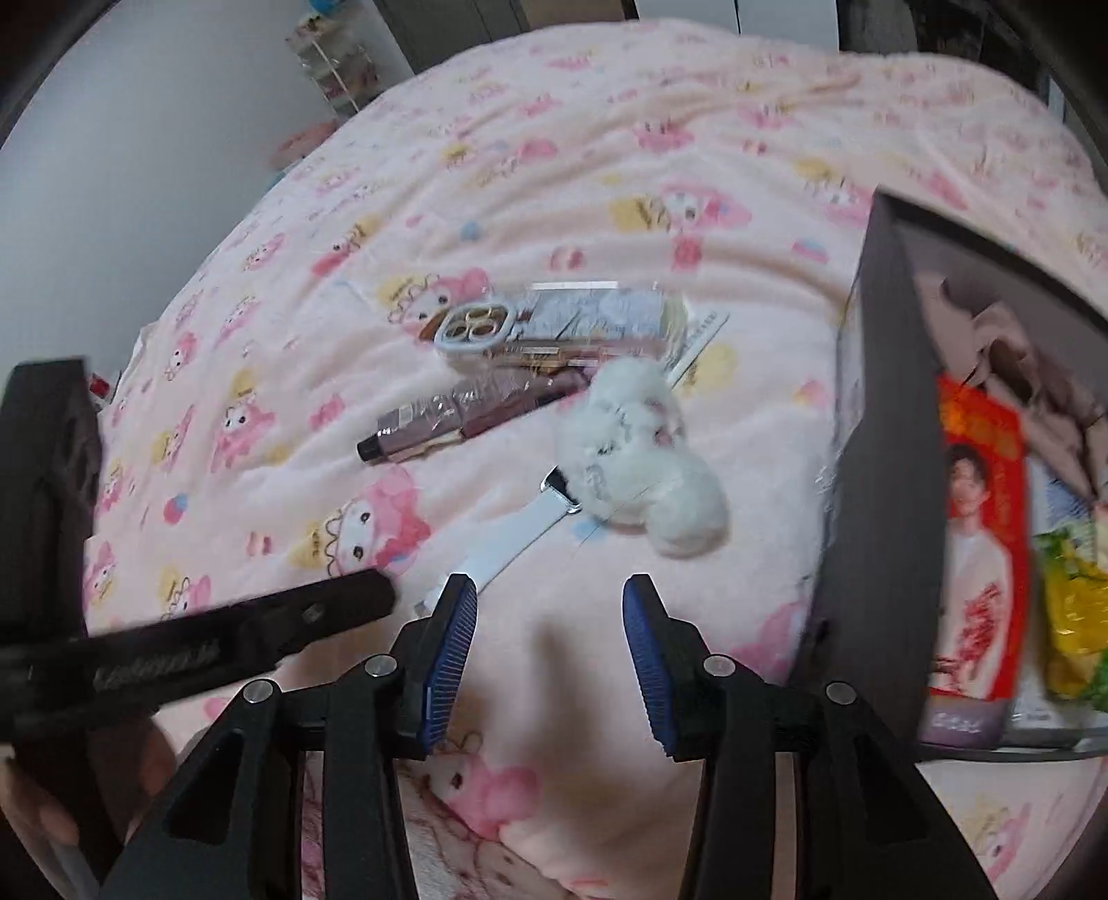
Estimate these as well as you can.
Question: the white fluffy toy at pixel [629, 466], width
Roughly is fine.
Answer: To grasp the white fluffy toy at pixel [629, 466], the gripper must open about 54 mm.

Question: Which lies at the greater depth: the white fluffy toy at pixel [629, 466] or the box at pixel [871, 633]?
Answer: Given the white fluffy toy at pixel [629, 466] and the box at pixel [871, 633], the farther one from the lens is the white fluffy toy.

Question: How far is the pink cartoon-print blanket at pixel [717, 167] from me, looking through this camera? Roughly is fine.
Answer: The pink cartoon-print blanket at pixel [717, 167] sits 284 mm from the camera.

